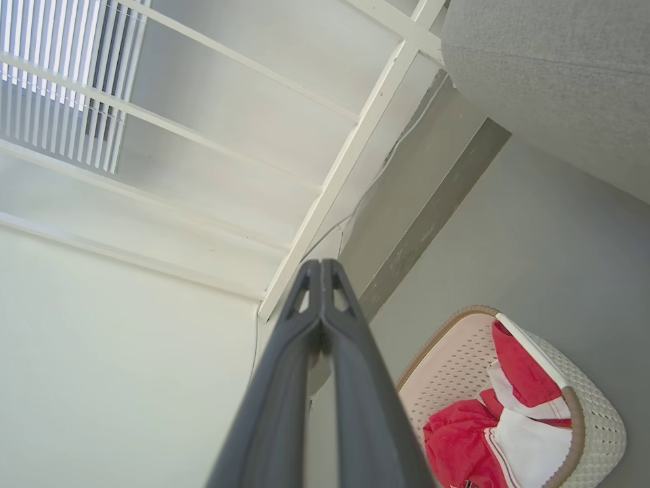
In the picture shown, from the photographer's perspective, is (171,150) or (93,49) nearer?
(93,49)

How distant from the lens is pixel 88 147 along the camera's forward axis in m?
0.821

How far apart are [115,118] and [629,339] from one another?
3.457 feet

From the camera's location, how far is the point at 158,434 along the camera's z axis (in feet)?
2.859

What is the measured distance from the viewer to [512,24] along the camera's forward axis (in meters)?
0.277

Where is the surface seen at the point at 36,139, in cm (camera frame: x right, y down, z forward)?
(-70.9, -25.8, 76.4)

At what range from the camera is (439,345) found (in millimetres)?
494

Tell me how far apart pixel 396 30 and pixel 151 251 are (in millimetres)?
839

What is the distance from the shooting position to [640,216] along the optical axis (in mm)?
423

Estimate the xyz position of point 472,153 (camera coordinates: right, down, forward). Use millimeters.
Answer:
(303, -185, 688)

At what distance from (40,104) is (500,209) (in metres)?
1.042

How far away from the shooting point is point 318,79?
92.4 centimetres

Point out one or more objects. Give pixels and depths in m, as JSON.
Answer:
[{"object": "basket", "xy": [604, 420], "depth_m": 0.326}]

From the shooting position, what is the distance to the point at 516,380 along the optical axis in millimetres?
422

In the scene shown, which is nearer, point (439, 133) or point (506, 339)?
point (506, 339)

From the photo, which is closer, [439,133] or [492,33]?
[492,33]

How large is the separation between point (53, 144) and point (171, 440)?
830 millimetres

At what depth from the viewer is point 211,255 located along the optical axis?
1.014 meters
